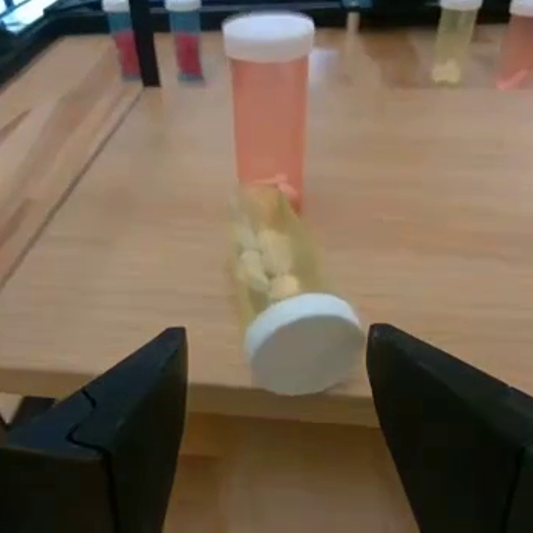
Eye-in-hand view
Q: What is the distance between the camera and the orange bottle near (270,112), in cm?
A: 14.9
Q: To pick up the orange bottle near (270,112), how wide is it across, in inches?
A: 0.9
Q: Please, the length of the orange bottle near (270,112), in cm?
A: 5.0
